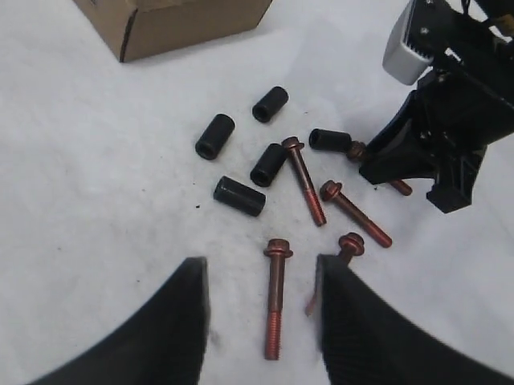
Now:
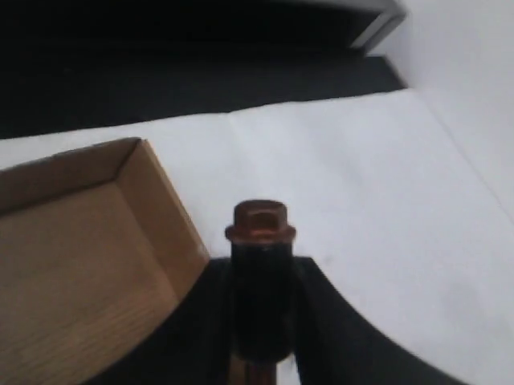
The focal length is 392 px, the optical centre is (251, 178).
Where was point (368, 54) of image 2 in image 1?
out of view
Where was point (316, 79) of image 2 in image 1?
out of view
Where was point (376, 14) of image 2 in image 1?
out of view
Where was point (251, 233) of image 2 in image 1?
moved
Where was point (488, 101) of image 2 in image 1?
out of view
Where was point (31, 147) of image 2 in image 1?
out of view
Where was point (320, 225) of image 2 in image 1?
out of view
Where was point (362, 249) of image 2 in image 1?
out of view
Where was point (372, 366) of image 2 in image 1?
on the gripper
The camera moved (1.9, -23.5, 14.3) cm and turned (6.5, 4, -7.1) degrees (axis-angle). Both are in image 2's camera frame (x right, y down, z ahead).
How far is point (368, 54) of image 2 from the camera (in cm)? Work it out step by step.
In image 1: out of view, so can't triangulate
Estimated depth ≈ 61.4 cm
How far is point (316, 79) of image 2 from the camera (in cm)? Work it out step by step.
In image 1: out of view, so can't triangulate
Estimated depth ≈ 50.8 cm
